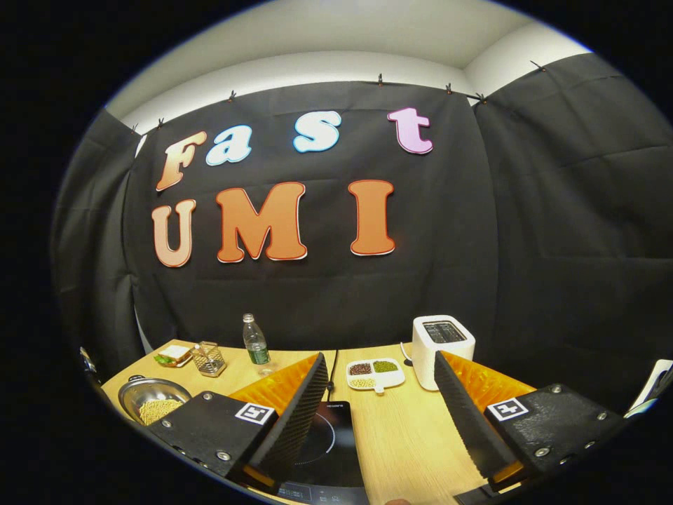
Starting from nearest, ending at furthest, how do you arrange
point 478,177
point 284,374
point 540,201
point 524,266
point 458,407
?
1. point 458,407
2. point 284,374
3. point 540,201
4. point 524,266
5. point 478,177

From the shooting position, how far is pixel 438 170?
0.80 metres

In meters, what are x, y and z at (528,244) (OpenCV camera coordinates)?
(0.742, -0.043, 0.632)

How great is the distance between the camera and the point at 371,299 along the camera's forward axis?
82.1 centimetres

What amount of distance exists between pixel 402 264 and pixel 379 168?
0.43 meters

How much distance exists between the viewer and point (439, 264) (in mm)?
812

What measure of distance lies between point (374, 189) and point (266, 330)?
758 mm

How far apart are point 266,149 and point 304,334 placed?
85.8 cm

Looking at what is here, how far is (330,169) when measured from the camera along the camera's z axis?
80.4 cm

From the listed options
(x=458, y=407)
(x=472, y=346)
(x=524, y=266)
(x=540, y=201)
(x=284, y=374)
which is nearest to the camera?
(x=458, y=407)

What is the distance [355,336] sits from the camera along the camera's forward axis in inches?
32.44

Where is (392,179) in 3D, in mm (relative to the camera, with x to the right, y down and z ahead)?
(209, -321, 804)

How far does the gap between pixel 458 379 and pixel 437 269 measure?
80.1 centimetres

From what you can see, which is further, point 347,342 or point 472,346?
point 347,342

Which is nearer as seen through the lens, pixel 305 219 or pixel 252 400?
pixel 252 400

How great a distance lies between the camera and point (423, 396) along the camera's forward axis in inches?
15.79

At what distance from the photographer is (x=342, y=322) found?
82.4 centimetres

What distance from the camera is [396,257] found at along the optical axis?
81.4 centimetres

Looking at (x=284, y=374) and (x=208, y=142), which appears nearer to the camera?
(x=284, y=374)

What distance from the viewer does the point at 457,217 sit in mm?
801

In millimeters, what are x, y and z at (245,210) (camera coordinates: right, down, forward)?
(-358, -181, 806)

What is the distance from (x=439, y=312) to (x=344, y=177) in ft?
2.37

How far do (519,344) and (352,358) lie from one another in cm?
70.6
